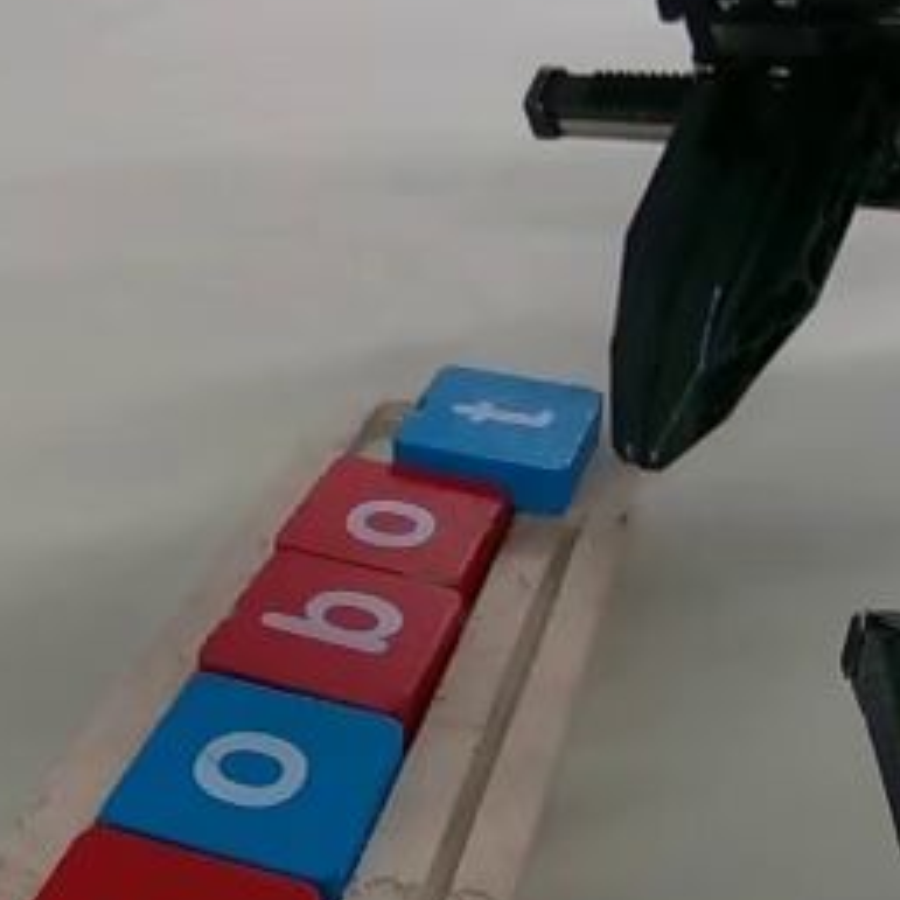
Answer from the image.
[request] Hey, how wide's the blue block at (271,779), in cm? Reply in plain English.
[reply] Around 3.0 cm, I'd say.
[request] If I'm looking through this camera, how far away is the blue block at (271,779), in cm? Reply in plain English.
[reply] The blue block at (271,779) sits about 16.5 cm away.
